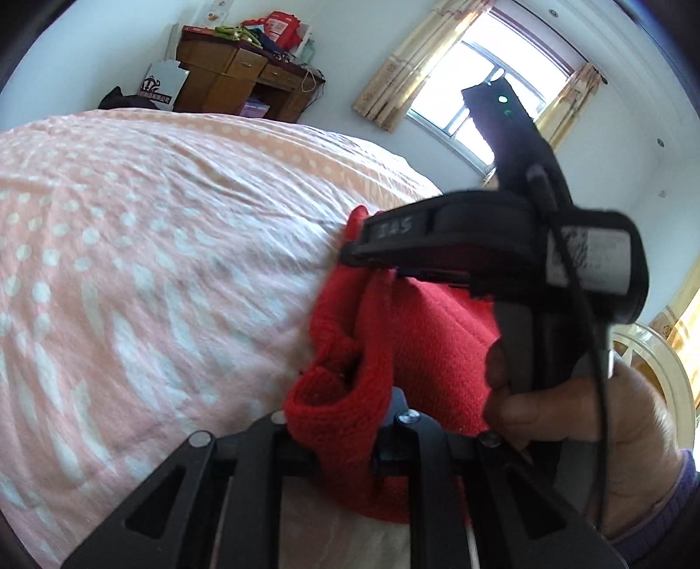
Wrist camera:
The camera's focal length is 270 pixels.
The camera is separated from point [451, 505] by 4 centimeters.
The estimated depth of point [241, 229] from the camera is 14 centimeters.
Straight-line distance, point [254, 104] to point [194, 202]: 178 centimeters.
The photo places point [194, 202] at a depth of 13 centimeters.
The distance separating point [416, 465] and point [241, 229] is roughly 14 centimeters.
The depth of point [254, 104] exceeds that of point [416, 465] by 129 centimeters.
